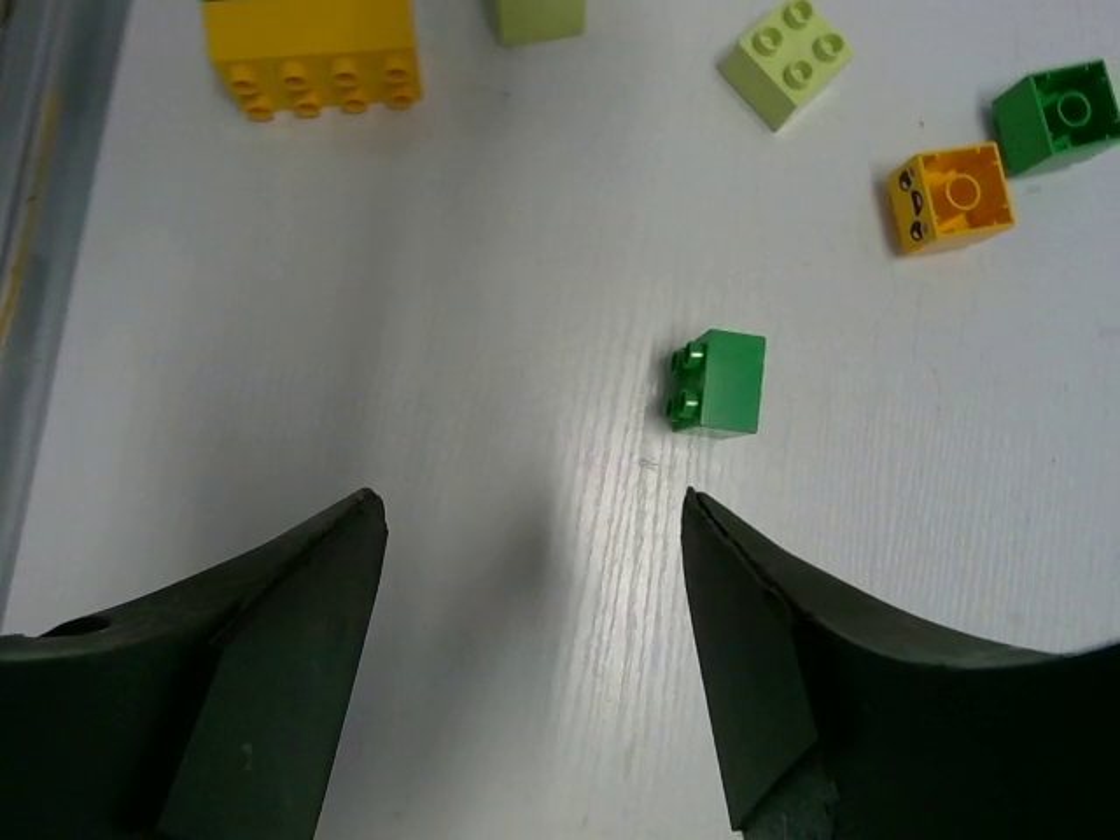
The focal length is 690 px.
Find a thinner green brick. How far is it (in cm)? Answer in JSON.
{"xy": [718, 368], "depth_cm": 21.8}
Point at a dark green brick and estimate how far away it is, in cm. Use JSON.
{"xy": [1056, 121], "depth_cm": 25.0}
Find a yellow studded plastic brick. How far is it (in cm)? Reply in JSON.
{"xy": [301, 56], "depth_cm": 21.3}
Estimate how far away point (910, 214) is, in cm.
24.9
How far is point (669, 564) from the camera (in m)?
0.243
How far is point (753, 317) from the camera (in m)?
0.253
